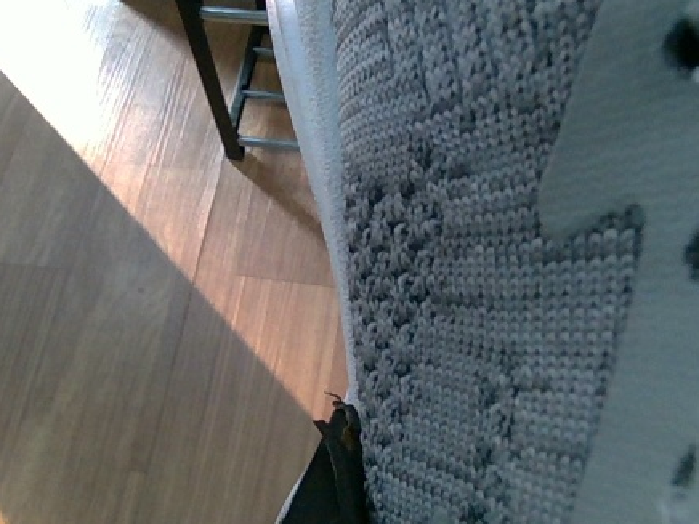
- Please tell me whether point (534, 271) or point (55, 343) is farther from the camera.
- My answer is point (55, 343).
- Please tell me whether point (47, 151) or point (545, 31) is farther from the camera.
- My answer is point (47, 151).
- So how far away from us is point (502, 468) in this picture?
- The depth is 67 mm.
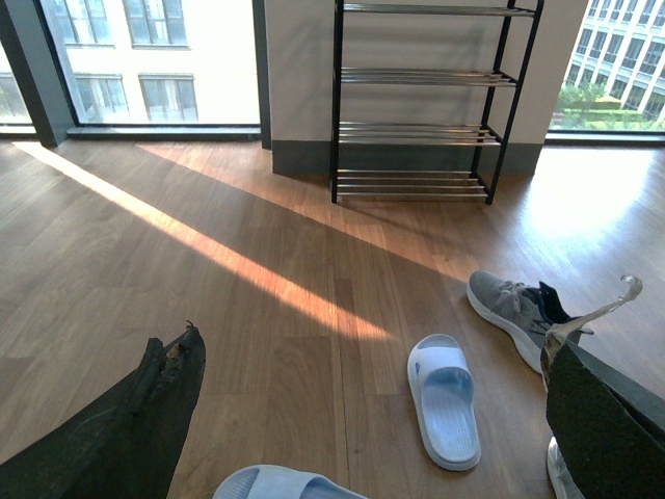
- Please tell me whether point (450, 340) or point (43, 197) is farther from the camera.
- My answer is point (43, 197).
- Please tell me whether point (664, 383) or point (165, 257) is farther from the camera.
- My answer is point (165, 257).
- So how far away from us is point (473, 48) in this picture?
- The depth is 1150 mm.
